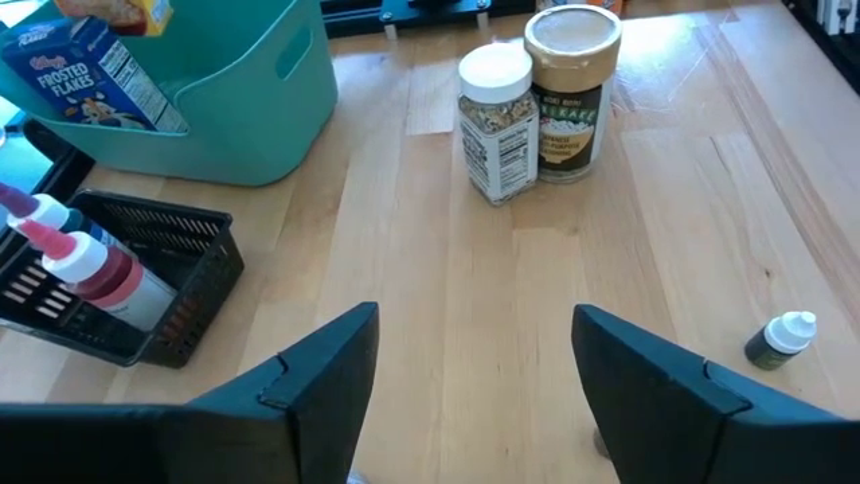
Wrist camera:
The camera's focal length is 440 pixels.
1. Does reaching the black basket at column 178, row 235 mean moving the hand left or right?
From what I can see, left.
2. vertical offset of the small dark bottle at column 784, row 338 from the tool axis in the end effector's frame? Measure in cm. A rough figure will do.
Move 6 centimeters down.
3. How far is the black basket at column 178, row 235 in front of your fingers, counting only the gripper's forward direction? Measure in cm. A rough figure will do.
Roughly 23 centimeters.
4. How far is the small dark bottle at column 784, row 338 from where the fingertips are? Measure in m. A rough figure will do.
Something like 0.20 meters.
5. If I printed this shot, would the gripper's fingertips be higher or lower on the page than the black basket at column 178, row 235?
In the shot, the gripper's fingertips appear lower than the black basket at column 178, row 235.
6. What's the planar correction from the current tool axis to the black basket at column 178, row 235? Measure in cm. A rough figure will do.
Go 21 centimeters left and 5 centimeters down.
